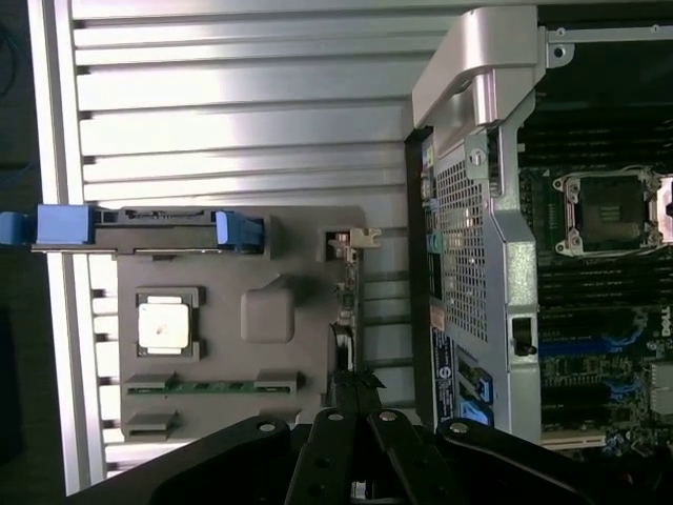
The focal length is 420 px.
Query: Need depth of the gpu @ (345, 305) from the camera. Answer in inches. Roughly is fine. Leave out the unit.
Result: 12
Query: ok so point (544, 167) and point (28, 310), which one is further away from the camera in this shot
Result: point (28, 310)
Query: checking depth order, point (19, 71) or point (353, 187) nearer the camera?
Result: point (353, 187)
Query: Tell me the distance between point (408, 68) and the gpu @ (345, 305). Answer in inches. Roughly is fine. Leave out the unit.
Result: 9
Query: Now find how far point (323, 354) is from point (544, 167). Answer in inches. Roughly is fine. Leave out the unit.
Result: 10
